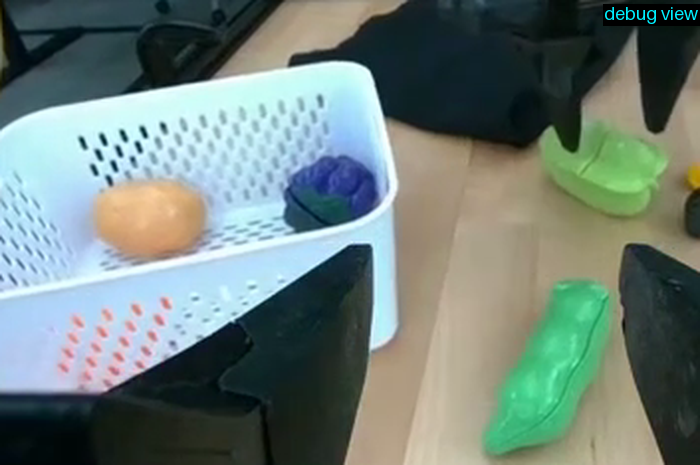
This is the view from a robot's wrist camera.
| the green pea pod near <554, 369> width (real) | 2.8 centimeters. |
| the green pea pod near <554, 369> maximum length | 8.2 centimeters. |
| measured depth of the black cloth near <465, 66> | 49.3 centimeters. |
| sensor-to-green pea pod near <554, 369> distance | 25.0 centimeters. |
